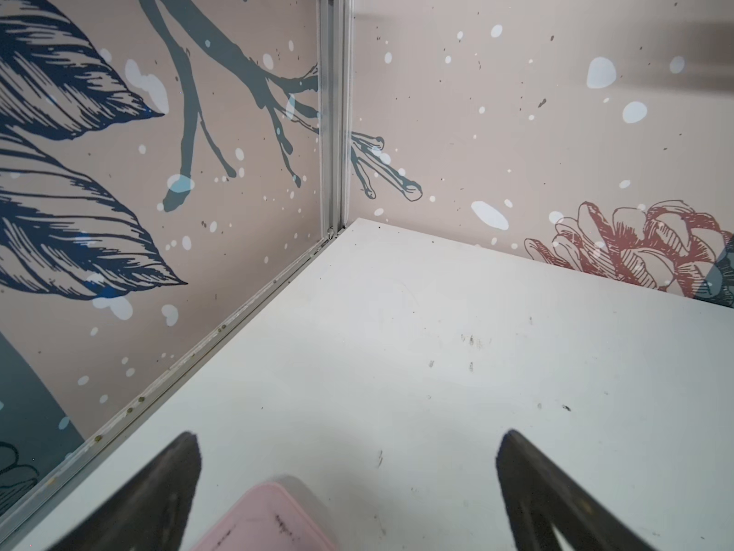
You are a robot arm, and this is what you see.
Let me check the distance from the pink tray at pixel column 267, row 520 to the spot at column 494, row 40. Answer in mm. Digits only.
531
I'd like to know how much farther the spot at column 494, row 40 is than the spot at column 156, row 285 from where the camera is. Answer in mm. Digits only.
105
From the camera, how far is the pink tray at pixel column 267, row 520 (mm)? Digits only.
179
distance from camera to the spot at column 664, row 97 (mm)? Digits only.
383
how about the spot at column 483, row 112, is it farther than 1000 millimetres from the camera
No
Estimate the distance from the camera to the spot at column 278, row 507. Answer in mm. Digits only.
185
